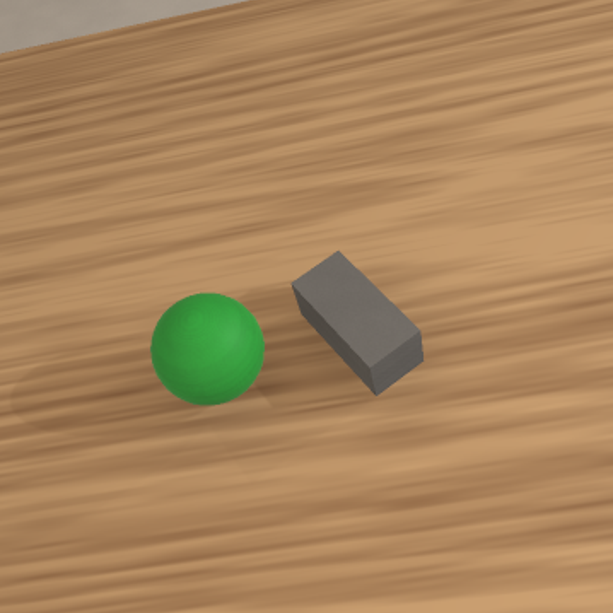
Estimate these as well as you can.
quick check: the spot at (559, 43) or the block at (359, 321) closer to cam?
The nearer one is the block at (359, 321).
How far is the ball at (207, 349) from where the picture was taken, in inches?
Depth: 10.8 inches.
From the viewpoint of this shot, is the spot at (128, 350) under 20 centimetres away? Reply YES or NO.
NO
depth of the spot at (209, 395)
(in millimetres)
Somewhere near 280 millimetres.
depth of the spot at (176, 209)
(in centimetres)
Depth: 36.8 centimetres.
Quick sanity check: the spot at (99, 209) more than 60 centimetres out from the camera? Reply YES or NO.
NO
